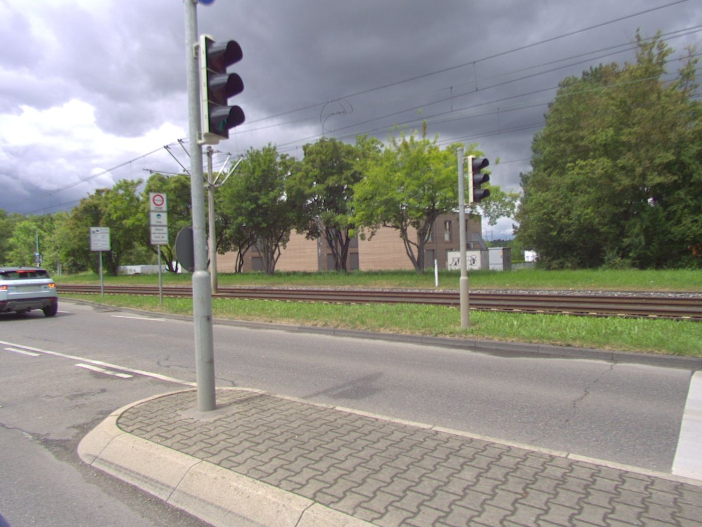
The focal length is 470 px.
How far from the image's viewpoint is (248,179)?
92.1ft

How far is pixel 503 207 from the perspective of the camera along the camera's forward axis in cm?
2301

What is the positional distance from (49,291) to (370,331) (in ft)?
34.8

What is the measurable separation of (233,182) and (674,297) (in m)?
22.8

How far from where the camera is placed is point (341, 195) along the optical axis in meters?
27.8

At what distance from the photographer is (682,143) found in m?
25.1

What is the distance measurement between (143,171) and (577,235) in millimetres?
24267

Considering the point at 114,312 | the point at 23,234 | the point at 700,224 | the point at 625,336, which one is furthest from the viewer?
the point at 23,234

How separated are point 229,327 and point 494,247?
30.5 metres

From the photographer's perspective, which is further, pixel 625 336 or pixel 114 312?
pixel 114 312

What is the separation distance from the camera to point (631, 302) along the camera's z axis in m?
13.8

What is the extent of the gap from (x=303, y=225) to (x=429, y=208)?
806 centimetres

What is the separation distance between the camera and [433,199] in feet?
81.2

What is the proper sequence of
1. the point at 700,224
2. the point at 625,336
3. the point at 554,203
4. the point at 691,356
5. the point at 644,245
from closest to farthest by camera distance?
the point at 691,356 → the point at 625,336 → the point at 700,224 → the point at 644,245 → the point at 554,203

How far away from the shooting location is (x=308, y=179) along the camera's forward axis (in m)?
29.1

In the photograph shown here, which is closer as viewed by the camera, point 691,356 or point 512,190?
point 691,356

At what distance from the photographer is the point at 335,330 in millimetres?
9667

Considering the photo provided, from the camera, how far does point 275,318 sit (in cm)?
1127

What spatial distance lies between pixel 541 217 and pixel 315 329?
22852 mm

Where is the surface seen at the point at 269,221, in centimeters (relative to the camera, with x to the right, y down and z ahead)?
(-505, -254, 2911)

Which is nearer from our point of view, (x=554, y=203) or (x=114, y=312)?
(x=114, y=312)

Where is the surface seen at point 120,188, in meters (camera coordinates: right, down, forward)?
(-18.95, -6.02, 38.48)

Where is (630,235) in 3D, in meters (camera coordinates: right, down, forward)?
(16.39, -1.56, 28.04)
